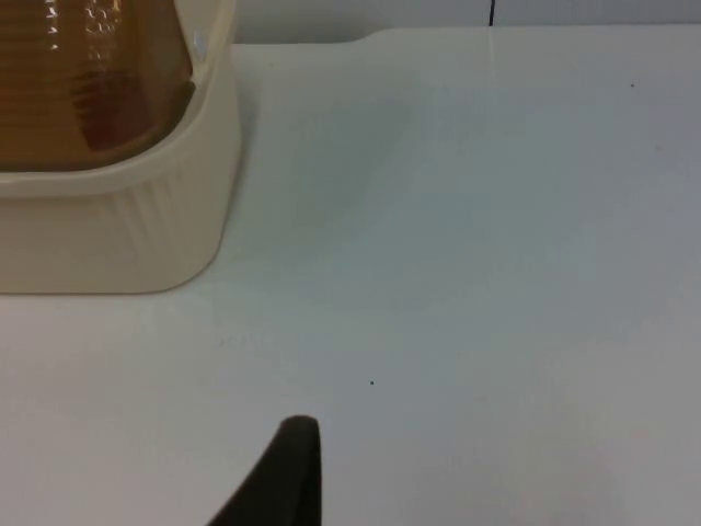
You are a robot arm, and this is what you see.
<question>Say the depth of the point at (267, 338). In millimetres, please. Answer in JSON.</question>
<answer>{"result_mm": 460}</answer>
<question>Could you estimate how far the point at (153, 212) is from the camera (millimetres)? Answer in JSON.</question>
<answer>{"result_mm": 428}</answer>
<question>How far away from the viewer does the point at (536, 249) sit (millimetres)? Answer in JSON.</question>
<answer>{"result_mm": 503}</answer>
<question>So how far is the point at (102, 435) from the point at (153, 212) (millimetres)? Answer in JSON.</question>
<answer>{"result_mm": 143}</answer>
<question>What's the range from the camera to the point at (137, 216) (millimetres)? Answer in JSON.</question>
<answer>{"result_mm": 425}</answer>
